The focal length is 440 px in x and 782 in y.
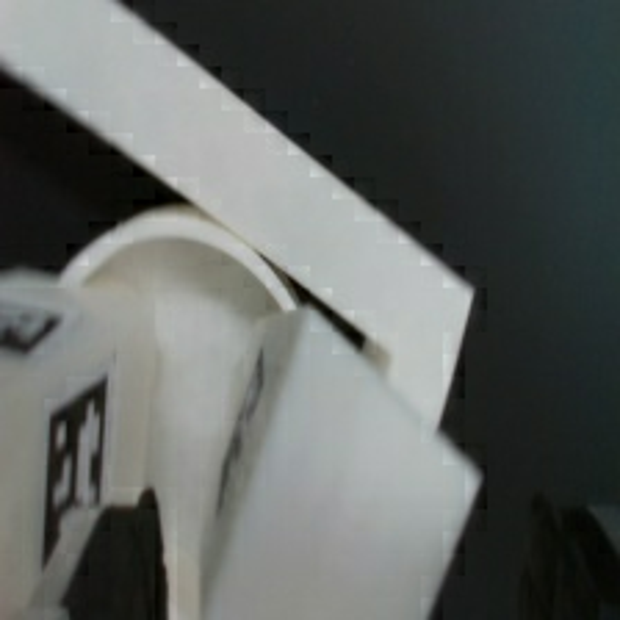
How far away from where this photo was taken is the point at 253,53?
151mm

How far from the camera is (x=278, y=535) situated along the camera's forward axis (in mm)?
73

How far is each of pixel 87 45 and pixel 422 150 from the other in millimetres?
111

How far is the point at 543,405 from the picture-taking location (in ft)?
0.591

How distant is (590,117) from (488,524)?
9.9cm

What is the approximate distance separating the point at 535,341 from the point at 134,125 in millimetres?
154

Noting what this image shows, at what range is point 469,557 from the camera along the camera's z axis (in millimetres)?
183

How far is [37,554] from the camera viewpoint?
87 mm

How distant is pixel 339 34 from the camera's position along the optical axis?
154mm

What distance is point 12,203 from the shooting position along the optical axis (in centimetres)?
14.5

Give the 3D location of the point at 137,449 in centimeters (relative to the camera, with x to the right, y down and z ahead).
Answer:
(-5.7, 2.6, 14.0)

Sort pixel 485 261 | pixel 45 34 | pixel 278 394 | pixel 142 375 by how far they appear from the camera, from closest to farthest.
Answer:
pixel 278 394 → pixel 45 34 → pixel 142 375 → pixel 485 261

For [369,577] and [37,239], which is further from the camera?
[37,239]

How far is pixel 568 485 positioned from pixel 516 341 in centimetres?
4.5

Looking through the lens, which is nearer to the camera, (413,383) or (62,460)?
(62,460)

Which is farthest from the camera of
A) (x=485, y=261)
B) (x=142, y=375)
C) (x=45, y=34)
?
(x=485, y=261)

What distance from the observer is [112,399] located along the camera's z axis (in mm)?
112

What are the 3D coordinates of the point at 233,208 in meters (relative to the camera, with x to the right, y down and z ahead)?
(-0.023, -0.016, 0.127)

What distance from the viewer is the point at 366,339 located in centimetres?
16.4

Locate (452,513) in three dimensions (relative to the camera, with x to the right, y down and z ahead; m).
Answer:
(0.024, 0.020, 0.076)

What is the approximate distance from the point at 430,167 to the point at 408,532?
0.106 metres

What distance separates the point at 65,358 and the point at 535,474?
0.174 m

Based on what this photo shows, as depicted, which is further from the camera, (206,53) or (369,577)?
(206,53)
